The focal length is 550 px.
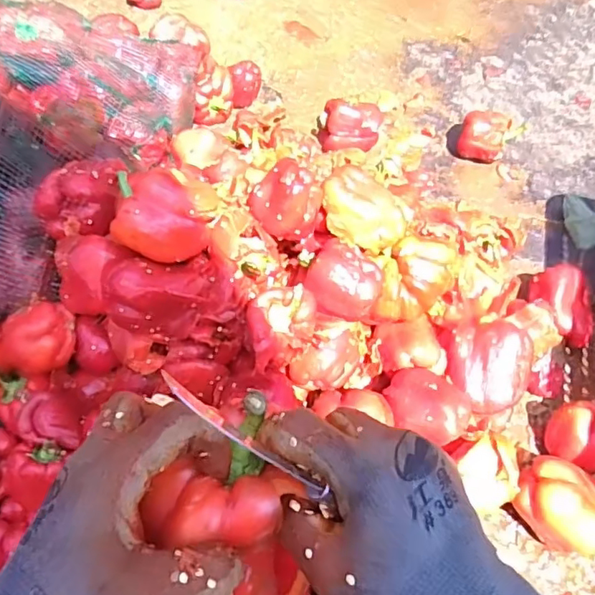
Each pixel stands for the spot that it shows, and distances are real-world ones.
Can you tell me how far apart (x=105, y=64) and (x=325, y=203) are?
44.3cm

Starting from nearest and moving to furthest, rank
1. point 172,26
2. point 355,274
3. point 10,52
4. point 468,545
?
1. point 468,545
2. point 355,274
3. point 10,52
4. point 172,26

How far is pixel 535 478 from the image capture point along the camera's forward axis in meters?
0.651

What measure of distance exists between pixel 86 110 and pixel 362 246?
1.433ft

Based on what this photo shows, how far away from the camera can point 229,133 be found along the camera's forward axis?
1.036m

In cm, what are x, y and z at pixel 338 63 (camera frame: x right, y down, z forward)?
(8.7, -49.2, 114.9)

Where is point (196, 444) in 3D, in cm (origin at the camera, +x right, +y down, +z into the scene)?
(-4.8, 6.9, 25.9)

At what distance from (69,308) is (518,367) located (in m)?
0.532

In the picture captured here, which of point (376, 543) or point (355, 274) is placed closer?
point (376, 543)

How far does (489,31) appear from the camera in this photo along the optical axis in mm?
1242

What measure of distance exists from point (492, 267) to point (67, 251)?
0.609m

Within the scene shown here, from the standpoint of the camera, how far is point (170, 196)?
55.4 cm

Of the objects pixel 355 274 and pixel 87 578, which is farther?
pixel 355 274

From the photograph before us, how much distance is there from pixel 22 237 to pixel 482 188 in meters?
0.755

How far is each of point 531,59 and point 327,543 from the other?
123.1cm

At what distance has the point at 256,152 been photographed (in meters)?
0.846

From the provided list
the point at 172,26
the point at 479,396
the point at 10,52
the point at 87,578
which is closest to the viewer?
the point at 87,578

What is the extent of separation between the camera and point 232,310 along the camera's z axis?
1.873 feet

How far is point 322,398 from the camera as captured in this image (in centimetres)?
61.7

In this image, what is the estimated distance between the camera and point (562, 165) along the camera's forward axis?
1.017 metres

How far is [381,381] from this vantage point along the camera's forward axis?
68.9cm

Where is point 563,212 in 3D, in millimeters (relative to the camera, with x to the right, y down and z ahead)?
(457, -146, 940)

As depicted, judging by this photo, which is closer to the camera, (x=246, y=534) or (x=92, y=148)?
(x=246, y=534)
